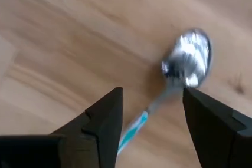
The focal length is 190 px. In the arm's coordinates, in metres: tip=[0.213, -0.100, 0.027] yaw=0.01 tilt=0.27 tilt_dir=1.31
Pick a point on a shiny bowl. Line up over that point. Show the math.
Shiny bowl: at (189, 57)
Where the gripper would land: (145, 79)
Gap right in the picture ≈ 0.033 m
Gap up in the picture ≈ 0.018 m
Picture right, in the arm's axes = (cos(yaw), sin(yaw)) = (cos(0.01), sin(0.01)) = (1.000, 0.010)
Picture up, in the arm's axes = (-sin(yaw), cos(yaw)) = (-0.010, 1.000)
Move = gap right * picture right + gap up * picture up = 0.033 * (1.000, 0.010) + 0.018 * (-0.010, 1.000) = (0.033, 0.018) m
New position = tip + move = (0.213, -0.100) + (0.033, 0.018) = (0.246, -0.082) m
Length of the move = sqrt(0.033^2 + 0.018^2) = 0.038 m
Lined up before the move (within 0.02 m)? 0.038 >= 0.02, so no
